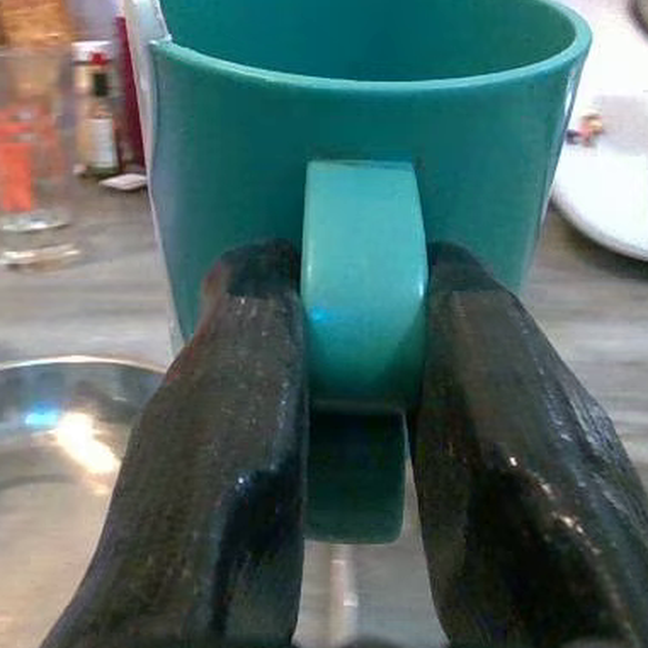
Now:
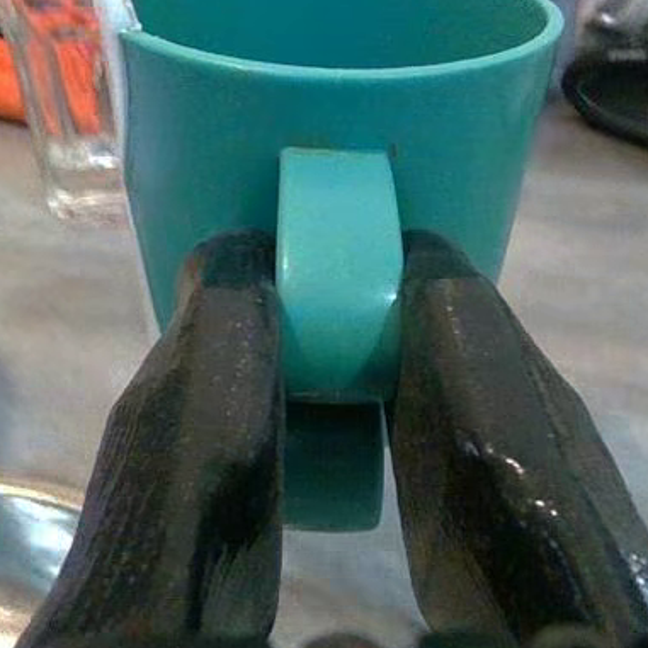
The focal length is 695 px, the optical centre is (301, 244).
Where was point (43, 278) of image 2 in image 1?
[12, 301]
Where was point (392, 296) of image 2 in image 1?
moved
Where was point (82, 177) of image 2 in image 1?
[25, 237]
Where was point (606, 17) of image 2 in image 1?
hidden
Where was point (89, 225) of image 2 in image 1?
[32, 271]
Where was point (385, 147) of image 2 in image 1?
moved
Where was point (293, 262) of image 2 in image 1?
moved
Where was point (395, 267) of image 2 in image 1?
moved
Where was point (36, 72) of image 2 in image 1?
out of view
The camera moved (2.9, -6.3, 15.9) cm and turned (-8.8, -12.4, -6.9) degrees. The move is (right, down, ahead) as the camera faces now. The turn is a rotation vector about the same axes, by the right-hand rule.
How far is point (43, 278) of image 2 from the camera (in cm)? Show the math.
Match in image 1: (12, 301)
Lens distortion: small
Without the rotation = (12, 301) rotated by (8.8, 12.4, 6.9) degrees = (177, 169)
Shift in x = 177 - 43 = 134 px
Pixels from centre = 177 - 301 = -124 px
Depth = (focal length * move right - pixels from centre * move ahead) / shift = (695 * 2.9 - (-124) * 15.9) / 134 = (2015.5 - (-1971.6)) / 134 = 3987.1 / 134 = 29.8 cm
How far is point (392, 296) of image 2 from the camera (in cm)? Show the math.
Match in image 1: it moved, so can't triangulate
Estimated depth ~ 7.5 cm
